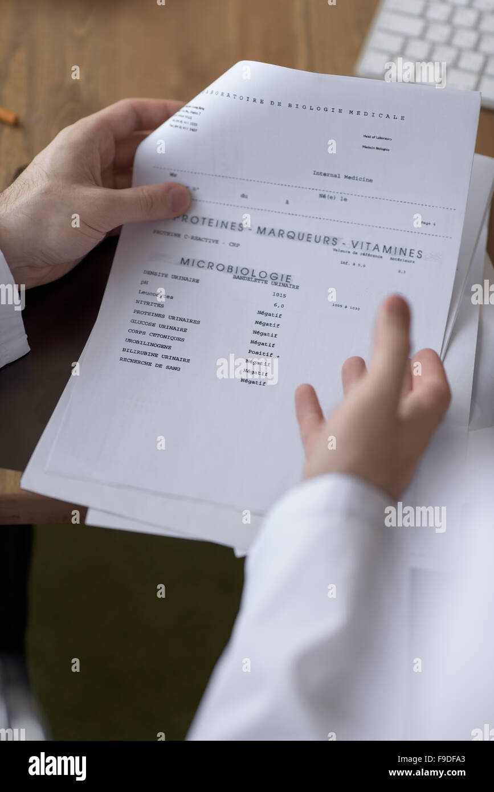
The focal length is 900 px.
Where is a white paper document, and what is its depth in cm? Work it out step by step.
Location: (256, 292)
Endpoints: (101, 509), (406, 85)
Size in the image = sqrt((406 - 101)**2 + (509 - 85)**2) = 522 px
Real size ~ 28.0 cm
Distance = focal length * real size / size in the image = 900 * 28.0 / 522 = 48.3 cm
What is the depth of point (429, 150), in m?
0.480
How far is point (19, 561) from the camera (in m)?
0.639
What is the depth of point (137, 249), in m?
0.503
